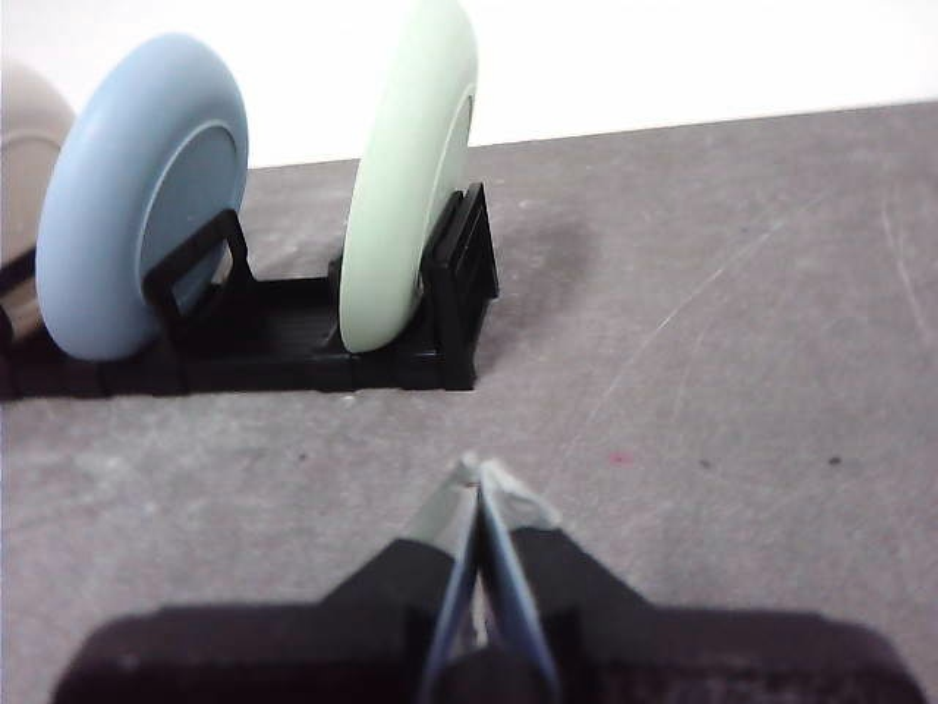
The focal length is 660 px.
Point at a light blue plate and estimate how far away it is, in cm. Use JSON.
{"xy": [139, 189], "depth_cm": 33.2}
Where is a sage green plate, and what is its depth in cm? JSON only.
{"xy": [412, 178], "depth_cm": 29.0}
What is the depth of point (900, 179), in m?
0.509
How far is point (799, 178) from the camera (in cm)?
54.3
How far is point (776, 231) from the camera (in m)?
0.471
